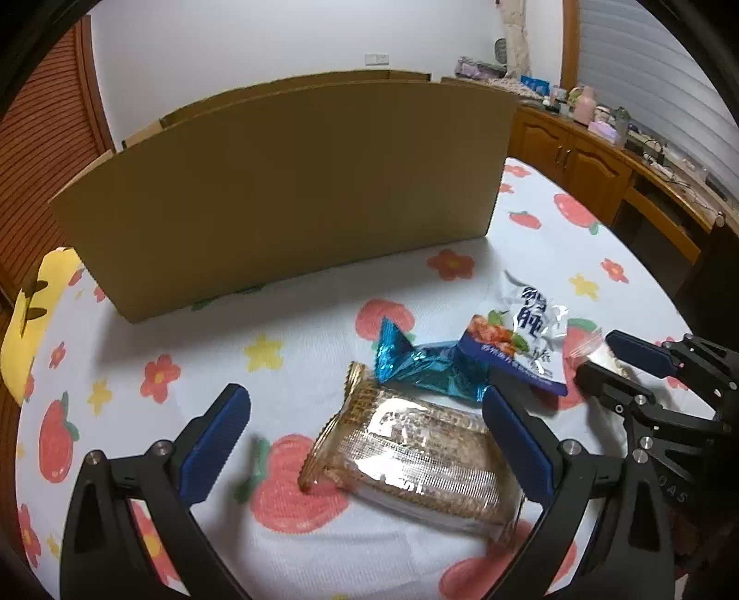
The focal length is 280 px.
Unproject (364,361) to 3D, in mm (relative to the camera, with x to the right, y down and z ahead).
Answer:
(-1, 29, 147)

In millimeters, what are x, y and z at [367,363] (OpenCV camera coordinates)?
(0, 30, 146)

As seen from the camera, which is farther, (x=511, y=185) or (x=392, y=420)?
(x=511, y=185)

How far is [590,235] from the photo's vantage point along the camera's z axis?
0.224m

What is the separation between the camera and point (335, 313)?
0.557 feet

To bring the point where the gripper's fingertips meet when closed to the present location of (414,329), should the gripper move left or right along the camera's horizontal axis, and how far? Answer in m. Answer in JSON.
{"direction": "right", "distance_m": 0.028}

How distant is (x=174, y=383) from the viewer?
0.451ft

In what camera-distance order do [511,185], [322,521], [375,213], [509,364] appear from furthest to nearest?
[511,185]
[375,213]
[509,364]
[322,521]

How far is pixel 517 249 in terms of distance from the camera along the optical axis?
8.09 inches

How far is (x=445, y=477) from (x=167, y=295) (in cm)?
19.8

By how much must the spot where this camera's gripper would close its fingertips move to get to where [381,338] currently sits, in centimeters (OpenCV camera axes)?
(0.7, -2.0, 0.2)

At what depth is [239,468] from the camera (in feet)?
0.357

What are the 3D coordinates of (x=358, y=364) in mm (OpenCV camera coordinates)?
(-4, 28, 133)

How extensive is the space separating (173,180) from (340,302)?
122 millimetres

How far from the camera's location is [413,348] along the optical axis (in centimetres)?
12.8

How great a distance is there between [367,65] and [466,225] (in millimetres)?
1984

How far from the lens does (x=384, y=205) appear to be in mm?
167

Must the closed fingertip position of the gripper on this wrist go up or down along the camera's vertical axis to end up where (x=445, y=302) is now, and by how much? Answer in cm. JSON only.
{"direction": "up", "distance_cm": 3.7}

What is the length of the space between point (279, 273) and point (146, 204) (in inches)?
3.91

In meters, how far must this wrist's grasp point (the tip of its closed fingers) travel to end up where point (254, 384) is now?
0.061

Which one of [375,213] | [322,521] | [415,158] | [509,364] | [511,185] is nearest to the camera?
[322,521]

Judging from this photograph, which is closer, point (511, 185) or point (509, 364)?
point (509, 364)

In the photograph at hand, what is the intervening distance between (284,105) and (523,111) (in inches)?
65.46

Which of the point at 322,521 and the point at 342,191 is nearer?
the point at 322,521

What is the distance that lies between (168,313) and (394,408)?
17.5cm

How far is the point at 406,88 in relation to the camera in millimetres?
110

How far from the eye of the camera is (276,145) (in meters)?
0.117
